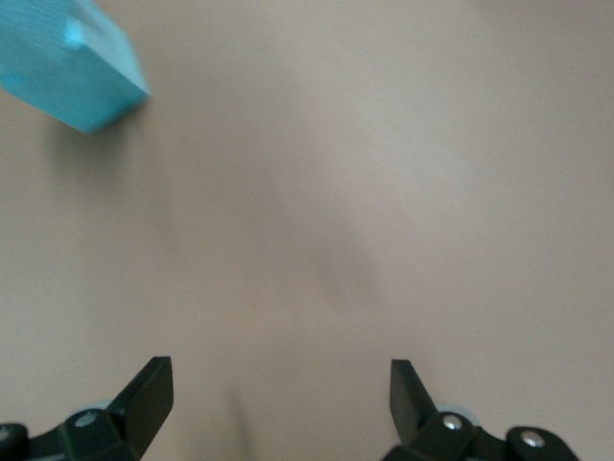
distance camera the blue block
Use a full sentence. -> As far as I can tell, the blue block is 0.236 m from the camera.
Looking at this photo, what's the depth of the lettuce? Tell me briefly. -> I can't see the lettuce here.
